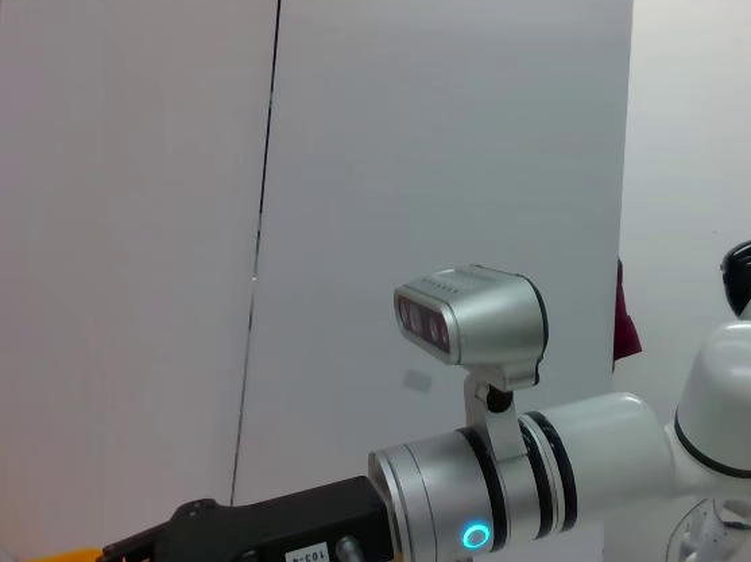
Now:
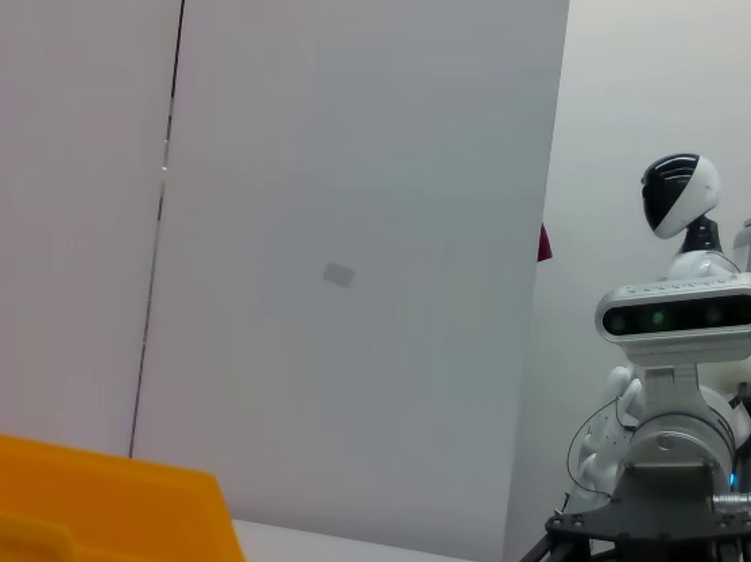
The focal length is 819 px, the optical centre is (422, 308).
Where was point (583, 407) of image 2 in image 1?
[679, 503]
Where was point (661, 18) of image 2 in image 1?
[726, 108]
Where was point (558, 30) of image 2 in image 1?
[617, 137]
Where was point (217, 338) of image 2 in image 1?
[305, 448]
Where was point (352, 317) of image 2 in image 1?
[433, 422]
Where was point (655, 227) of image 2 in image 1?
[740, 313]
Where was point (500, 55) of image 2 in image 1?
[563, 165]
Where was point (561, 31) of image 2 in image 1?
[620, 138]
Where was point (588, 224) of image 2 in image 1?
[669, 313]
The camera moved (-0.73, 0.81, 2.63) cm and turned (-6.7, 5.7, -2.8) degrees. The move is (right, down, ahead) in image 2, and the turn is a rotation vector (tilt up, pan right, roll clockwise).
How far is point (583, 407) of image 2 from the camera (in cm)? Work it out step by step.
In image 1: (679, 503)
Lens distortion: small
Corrected for the turn = (679, 503) rotated by (6.7, -5.7, 2.8) degrees = (581, 410)
Shift in y = 410 - 407 = 3 px, too small to triangulate
Estimated depth ≈ 247.6 cm
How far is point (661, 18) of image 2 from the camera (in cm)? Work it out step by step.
In image 1: (726, 108)
Lens distortion: small
Corrected for the turn = (726, 108) rotated by (6.7, -5.7, 2.8) degrees = (657, 25)
Shift in y = 25 - 18 = 7 px, too small to triangulate
Estimated depth ≈ 244.7 cm
